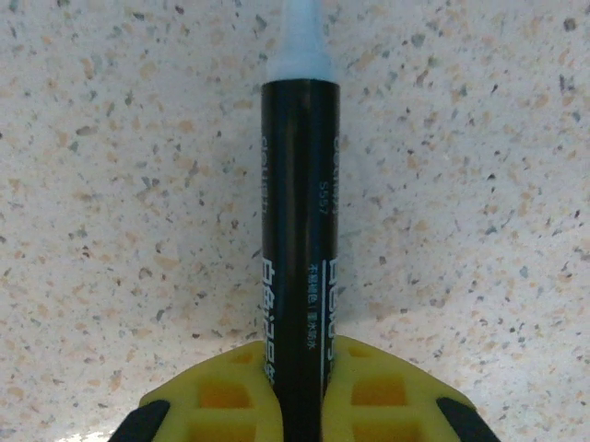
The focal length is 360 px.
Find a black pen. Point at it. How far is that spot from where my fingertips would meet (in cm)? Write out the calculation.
Where the fingertips would meet: at (301, 358), depth: about 9.3 cm
Black pen: at (300, 91), depth: about 6.2 cm
Ahead = object depth - fingertip depth = 6.2 - 9.3 = -3.1 cm
Right of the fingertips: about -0.1 cm
Down from the fingertips: about -5.8 cm
Straight-line distance = sqrt(ahead^2 + right^2 + down^2) = sqrt((-3.1)^2 + (-0.1)^2 + (-5.8)^2) = 6.6 cm
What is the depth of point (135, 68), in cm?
9.0
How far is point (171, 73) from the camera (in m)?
0.09
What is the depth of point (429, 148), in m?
0.10
